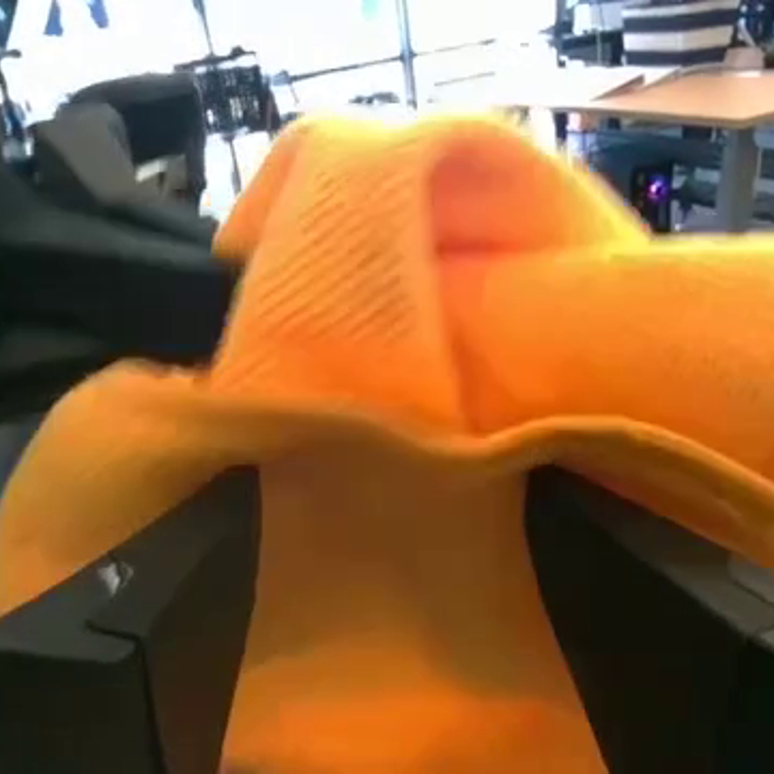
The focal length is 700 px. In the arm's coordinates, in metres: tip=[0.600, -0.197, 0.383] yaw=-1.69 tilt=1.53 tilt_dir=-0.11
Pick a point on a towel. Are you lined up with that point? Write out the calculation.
Towel: at (521, 323)
Going straight down, the gripper lands at: (412, 501)
Error right in the picture: about 0.018 m
Error up in the picture: about 0.000 m
Picture right, in the arm's axes = (cos(yaw), sin(yaw)) = (cos(-1.69), sin(-1.69)) = (-0.119, -0.993)
Picture up, in the arm's axes = (-sin(yaw), cos(yaw)) = (0.993, -0.119)
Move = error right * picture right + error up * picture up = 0.018 * (-0.119, -0.993) + 0.000 * (0.993, -0.119) = (-0.002, -0.018) m
Goal = tip + move = (0.600, -0.197) + (-0.002, -0.018) = (0.598, -0.215) m
Length of the move = sqrt((-0.002)^2 + (-0.018)^2) = 0.018 m
Lined up (within 0.02 m)? 0.018 < 0.02, so yes
